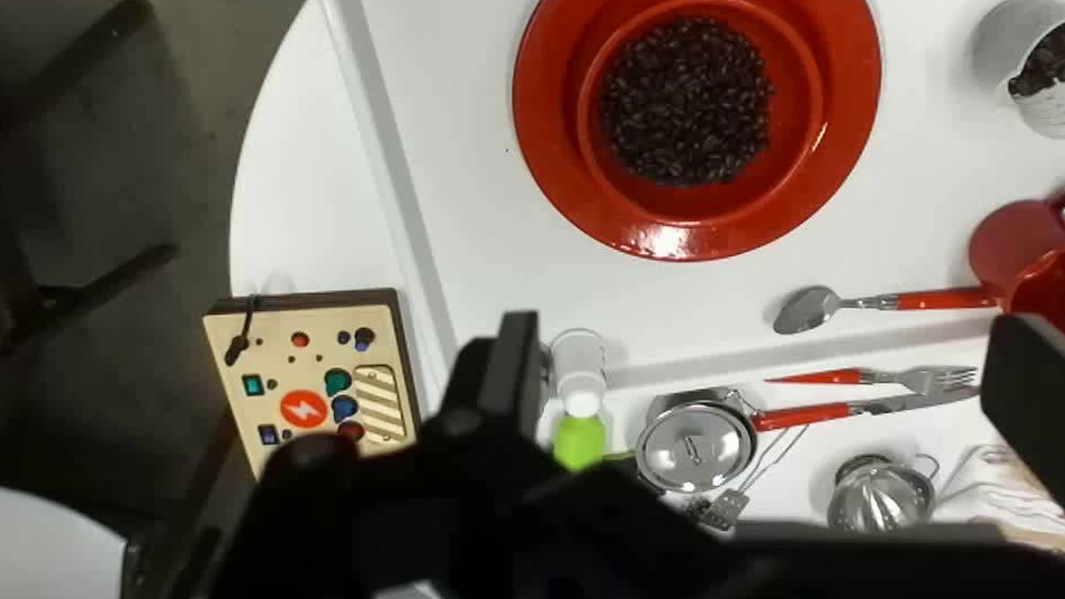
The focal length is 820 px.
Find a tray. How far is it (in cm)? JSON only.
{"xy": [928, 179], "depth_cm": 64.4}
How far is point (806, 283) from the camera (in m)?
0.692
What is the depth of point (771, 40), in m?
0.562
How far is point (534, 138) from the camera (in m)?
0.604
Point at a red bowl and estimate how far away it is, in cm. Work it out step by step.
Pixel: (800, 109)
Edge pixels: (608, 191), (789, 24)
Apparent size = √((789 - 608)² + (191 - 24)²) = 246 px
Real size ≈ 17.0 cm
Distance from the camera = focal length · real size / apparent size = 820 · 17.0 / 246 = 56.7 cm
